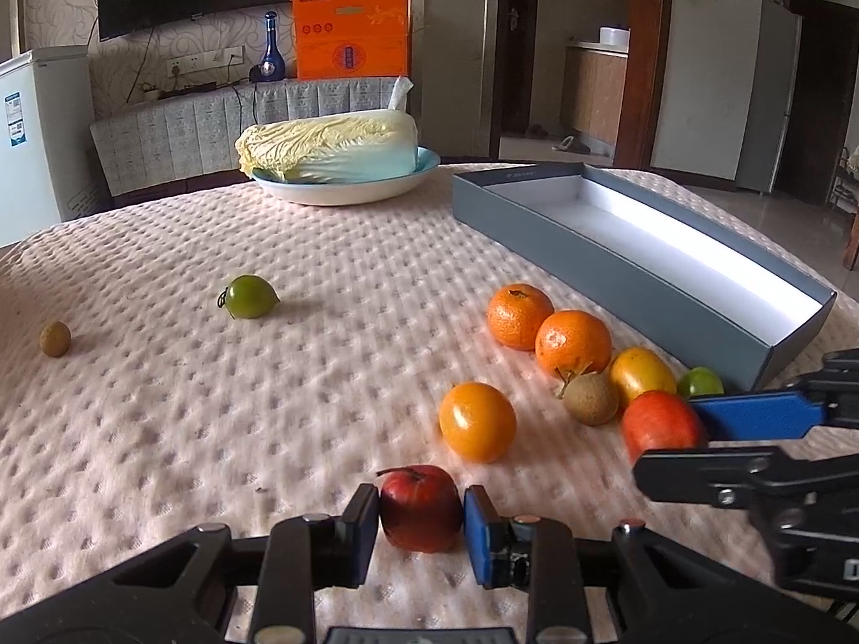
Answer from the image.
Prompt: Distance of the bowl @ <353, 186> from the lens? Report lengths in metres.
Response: Approx. 0.408 metres.

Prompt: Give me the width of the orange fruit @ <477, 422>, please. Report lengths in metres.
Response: Approx. 0.032 metres.

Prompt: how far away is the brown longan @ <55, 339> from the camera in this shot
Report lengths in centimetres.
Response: Approx. 24.5 centimetres.

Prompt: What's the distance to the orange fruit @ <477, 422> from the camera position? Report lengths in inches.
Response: Approx. 7.3 inches.

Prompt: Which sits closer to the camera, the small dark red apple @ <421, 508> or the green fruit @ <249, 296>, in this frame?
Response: The small dark red apple.

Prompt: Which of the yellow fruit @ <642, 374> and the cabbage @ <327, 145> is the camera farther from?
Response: The cabbage.

